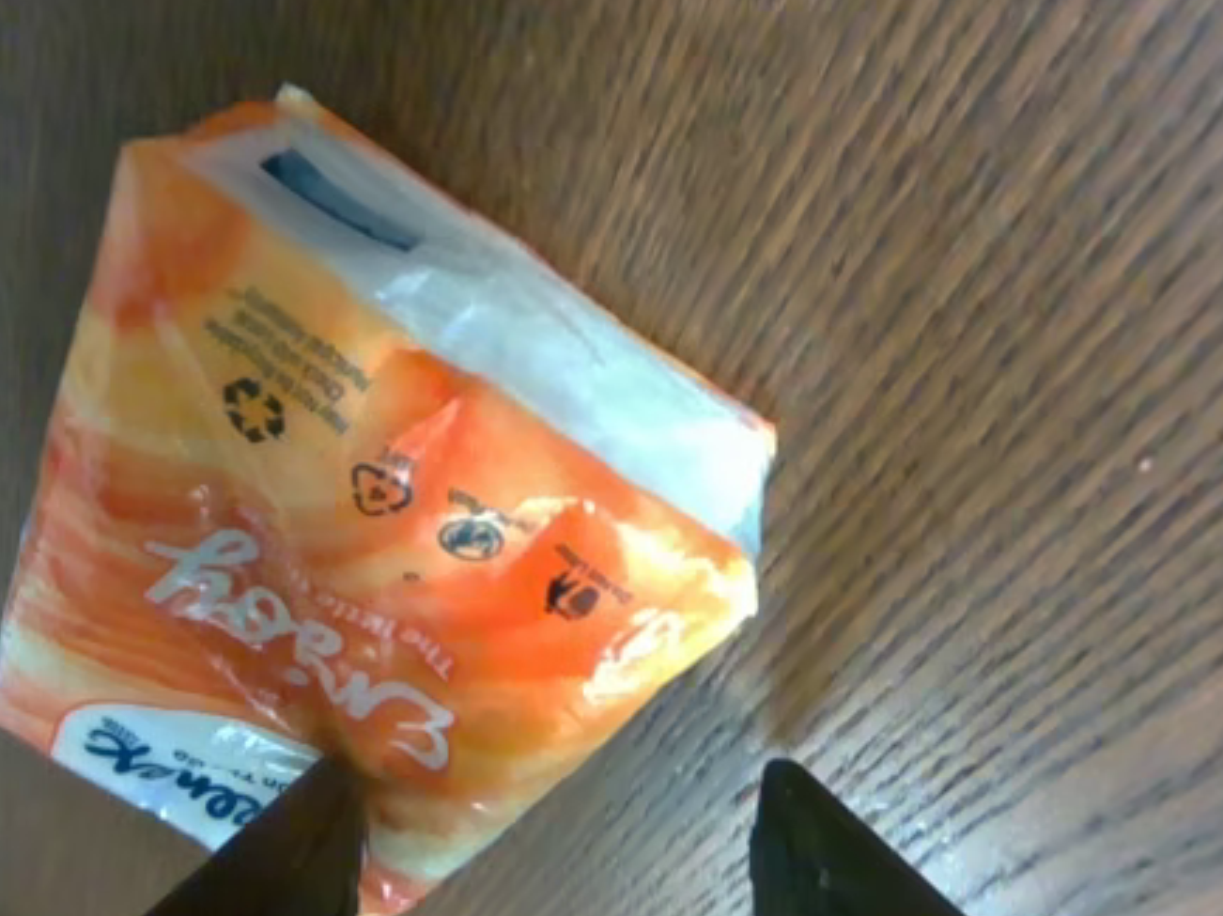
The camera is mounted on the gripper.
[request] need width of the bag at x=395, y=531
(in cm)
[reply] 5.8cm
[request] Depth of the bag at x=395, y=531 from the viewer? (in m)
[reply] 0.075m
